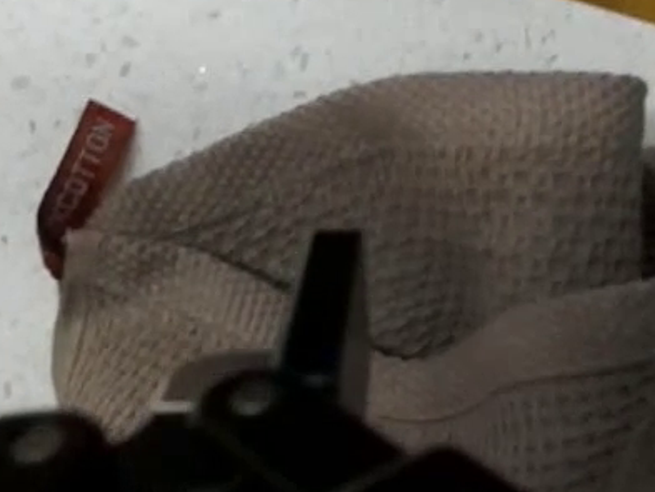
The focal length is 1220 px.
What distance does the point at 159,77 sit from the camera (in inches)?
11.84

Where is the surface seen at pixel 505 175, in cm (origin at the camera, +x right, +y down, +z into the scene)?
(4.0, -1.5, 26.6)

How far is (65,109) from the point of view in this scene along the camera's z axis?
301 mm

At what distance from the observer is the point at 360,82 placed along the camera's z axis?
1.000 feet

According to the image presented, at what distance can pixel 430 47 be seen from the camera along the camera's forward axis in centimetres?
30.3

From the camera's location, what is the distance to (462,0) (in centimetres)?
30.0

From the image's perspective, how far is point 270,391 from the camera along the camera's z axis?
11.6 cm

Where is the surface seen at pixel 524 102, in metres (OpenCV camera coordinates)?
(0.044, -0.032, 0.266)

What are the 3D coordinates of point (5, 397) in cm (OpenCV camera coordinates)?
(-8.0, 3.7, 32.2)

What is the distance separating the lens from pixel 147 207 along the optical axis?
11.59 inches

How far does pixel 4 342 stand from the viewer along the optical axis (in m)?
0.319

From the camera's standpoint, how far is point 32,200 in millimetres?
308
